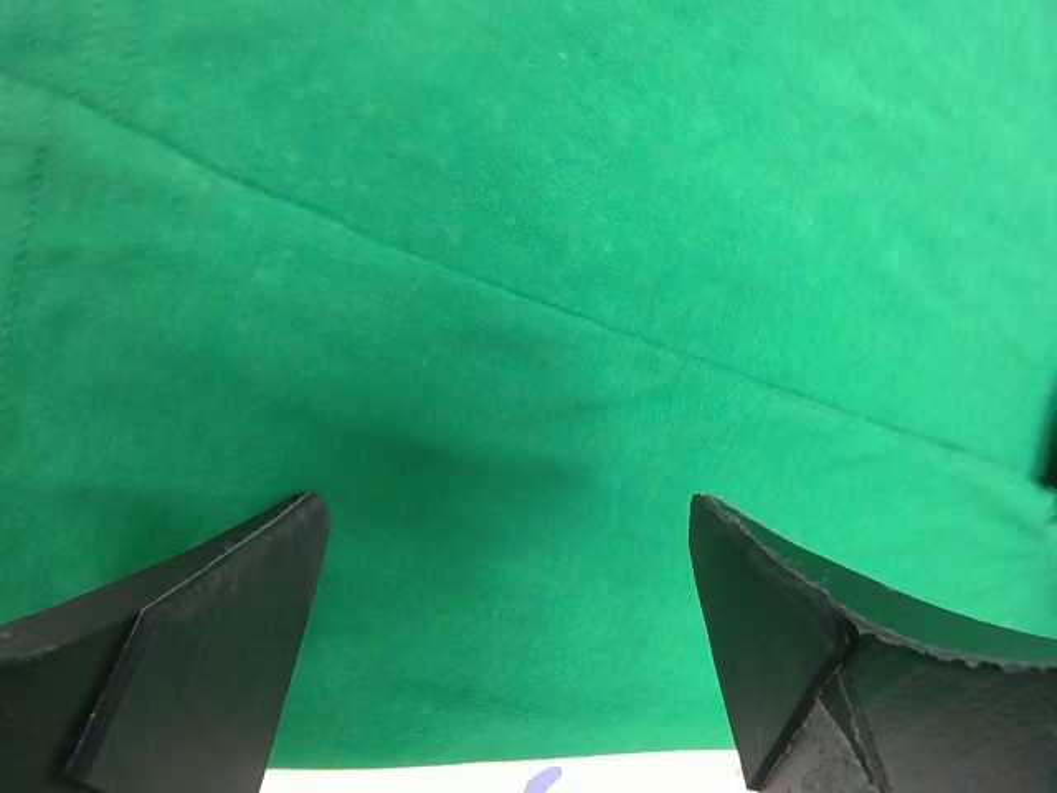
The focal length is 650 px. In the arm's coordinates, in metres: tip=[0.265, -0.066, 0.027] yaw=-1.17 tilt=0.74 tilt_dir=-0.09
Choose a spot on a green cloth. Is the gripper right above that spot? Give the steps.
Green cloth: pixel (504, 276)
Going straight down, the gripper lands at: (475, 481)
Offset right in the image ≈ 0.008 m
Offset up in the image ≈ 0.052 m
Image right, in the arm's axes = (cos(yaw), sin(yaw)) = (cos(-1.17), sin(-1.17)) = (0.390, -0.921)
Image up, in the arm's axes = (-sin(yaw), cos(yaw)) = (0.921, 0.390)
Move = offset right * image right + offset up * image up = 0.008 * (0.390, -0.921) + 0.052 * (0.921, 0.390) = (0.051, 0.013) m
Target = tip + move = (0.265, -0.066) + (0.051, 0.013) = (0.316, -0.053) m
Distance to move = sqrt(0.051^2 + 0.013^2) = 0.053 m
Lined up (within 0.02 m)? 0.053 >= 0.02, so no
